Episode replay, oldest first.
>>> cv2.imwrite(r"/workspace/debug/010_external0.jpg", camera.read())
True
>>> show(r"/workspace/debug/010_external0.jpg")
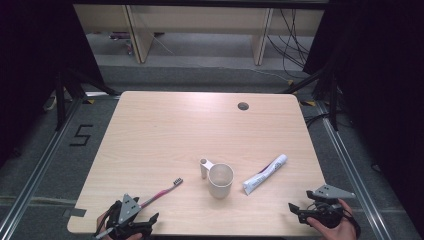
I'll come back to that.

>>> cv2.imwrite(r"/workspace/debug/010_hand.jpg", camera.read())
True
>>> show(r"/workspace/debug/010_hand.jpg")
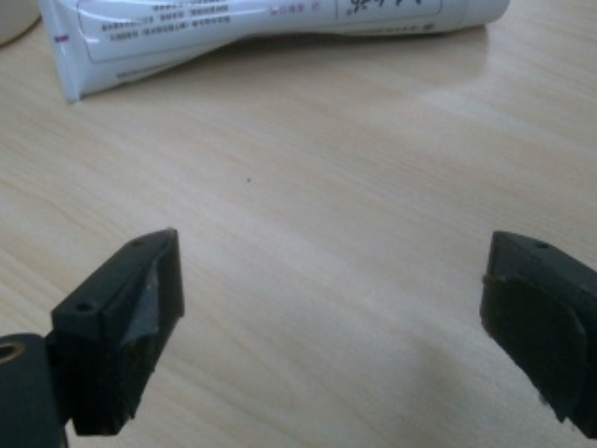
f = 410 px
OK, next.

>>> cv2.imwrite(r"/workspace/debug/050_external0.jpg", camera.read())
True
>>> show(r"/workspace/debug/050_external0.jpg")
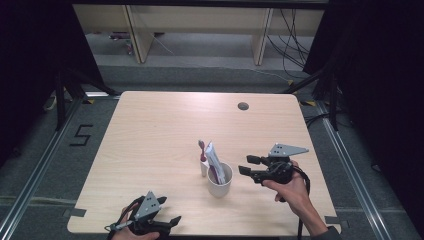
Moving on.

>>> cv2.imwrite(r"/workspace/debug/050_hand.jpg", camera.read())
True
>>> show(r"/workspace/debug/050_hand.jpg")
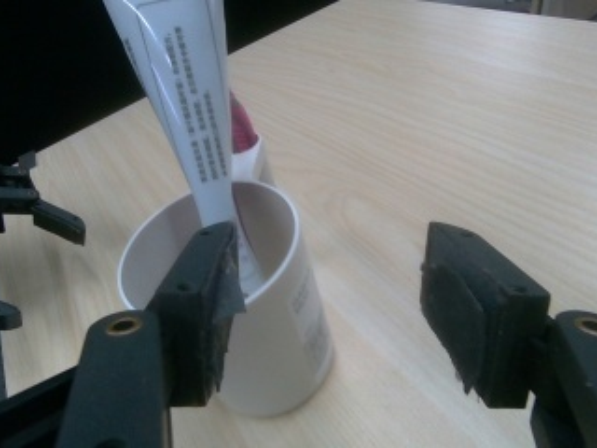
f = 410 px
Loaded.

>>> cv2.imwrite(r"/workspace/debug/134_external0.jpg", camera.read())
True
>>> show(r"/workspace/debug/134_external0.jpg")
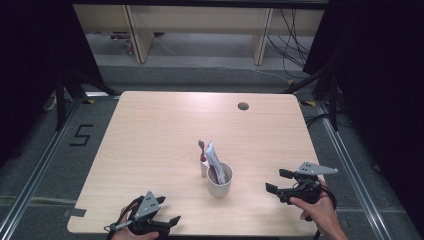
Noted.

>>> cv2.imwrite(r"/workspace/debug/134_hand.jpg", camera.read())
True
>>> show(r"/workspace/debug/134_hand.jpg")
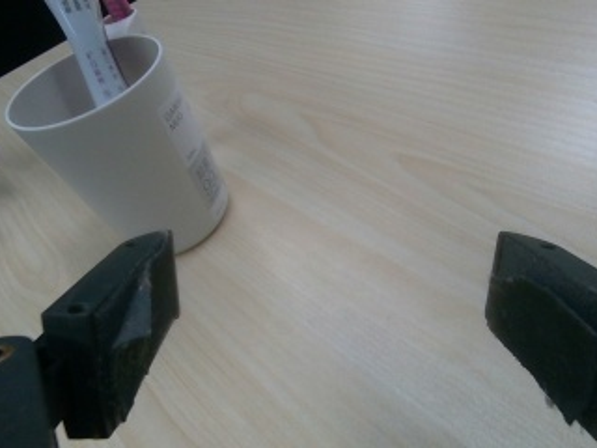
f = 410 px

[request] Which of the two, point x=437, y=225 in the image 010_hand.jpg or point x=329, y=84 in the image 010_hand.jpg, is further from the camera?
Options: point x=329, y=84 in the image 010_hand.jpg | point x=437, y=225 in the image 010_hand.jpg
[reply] point x=329, y=84 in the image 010_hand.jpg
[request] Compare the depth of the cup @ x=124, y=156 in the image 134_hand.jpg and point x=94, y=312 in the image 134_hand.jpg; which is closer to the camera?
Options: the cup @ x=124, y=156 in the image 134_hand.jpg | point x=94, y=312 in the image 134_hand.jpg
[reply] point x=94, y=312 in the image 134_hand.jpg
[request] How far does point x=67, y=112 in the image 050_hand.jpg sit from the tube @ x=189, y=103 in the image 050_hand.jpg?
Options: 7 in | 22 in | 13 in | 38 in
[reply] 22 in
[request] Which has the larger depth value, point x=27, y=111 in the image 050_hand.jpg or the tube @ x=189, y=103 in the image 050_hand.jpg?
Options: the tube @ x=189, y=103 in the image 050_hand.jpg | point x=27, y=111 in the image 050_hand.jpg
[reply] point x=27, y=111 in the image 050_hand.jpg
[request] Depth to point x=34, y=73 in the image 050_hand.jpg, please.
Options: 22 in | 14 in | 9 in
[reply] 22 in
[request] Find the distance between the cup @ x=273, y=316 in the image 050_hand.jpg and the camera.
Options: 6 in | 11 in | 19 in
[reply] 6 in
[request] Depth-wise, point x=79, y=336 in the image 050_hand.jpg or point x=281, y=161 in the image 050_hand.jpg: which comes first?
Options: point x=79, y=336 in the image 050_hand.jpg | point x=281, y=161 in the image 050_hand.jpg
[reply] point x=79, y=336 in the image 050_hand.jpg
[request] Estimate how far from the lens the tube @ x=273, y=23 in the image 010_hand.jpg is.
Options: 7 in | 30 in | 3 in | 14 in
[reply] 7 in
